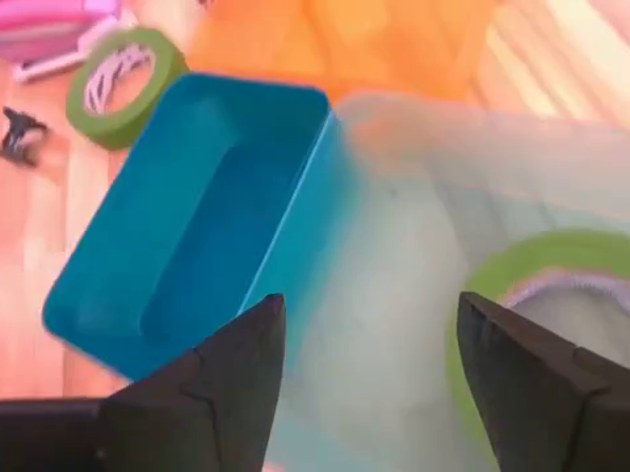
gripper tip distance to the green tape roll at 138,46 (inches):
15.7
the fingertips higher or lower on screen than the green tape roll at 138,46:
lower
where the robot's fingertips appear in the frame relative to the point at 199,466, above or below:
above
